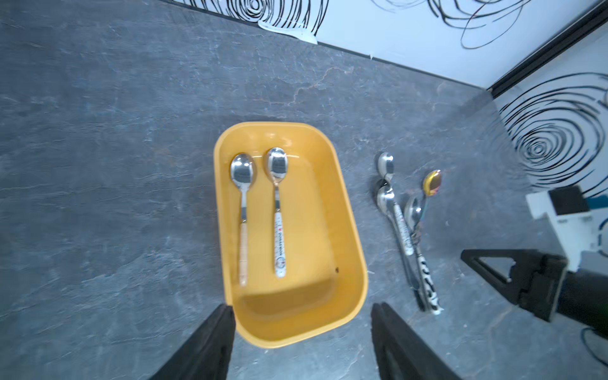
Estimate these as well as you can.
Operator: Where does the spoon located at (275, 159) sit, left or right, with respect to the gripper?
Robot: Left!
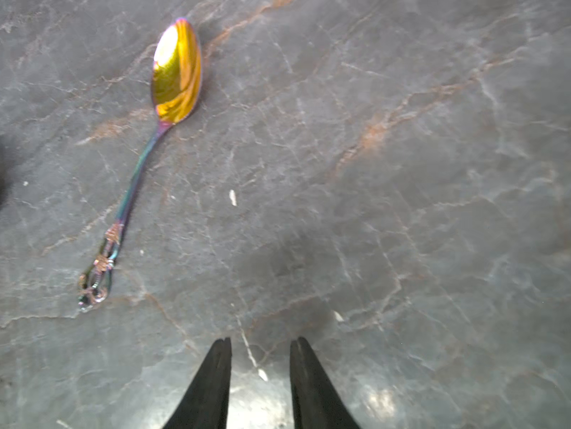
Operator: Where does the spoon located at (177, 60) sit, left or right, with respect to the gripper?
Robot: Left!
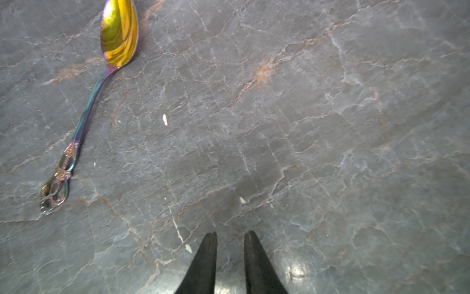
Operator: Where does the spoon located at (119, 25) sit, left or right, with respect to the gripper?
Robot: Left!
